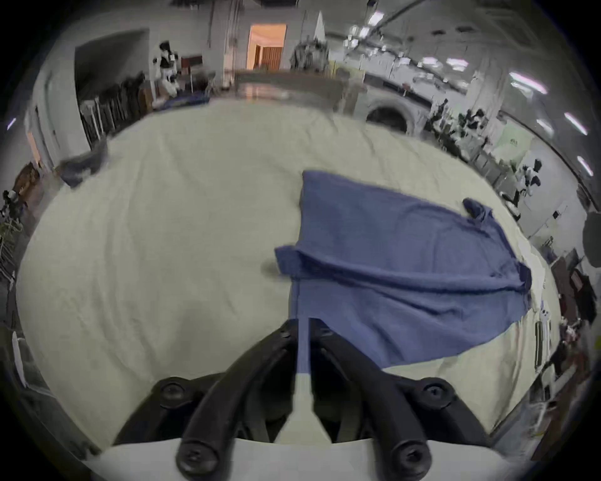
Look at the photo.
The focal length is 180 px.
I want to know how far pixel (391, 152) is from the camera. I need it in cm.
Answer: The camera is 43.8cm from pixel (391, 152).
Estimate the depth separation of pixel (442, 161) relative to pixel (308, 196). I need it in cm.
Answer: Around 29.7cm deeper.
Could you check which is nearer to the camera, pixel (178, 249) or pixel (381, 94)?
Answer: I'd say pixel (178, 249).
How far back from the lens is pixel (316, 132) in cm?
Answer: It's roughly 41.6cm from the lens.
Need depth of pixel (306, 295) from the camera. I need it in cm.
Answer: Its depth is about 17.4cm.
